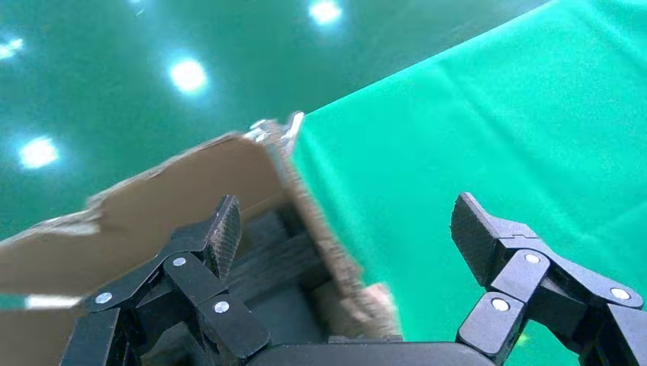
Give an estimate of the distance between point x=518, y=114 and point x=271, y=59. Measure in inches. around 15 in
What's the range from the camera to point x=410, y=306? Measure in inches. around 16 in
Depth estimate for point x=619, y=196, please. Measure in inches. around 17 in
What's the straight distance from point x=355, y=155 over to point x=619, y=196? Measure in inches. around 14 in
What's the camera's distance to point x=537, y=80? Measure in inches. around 19 in
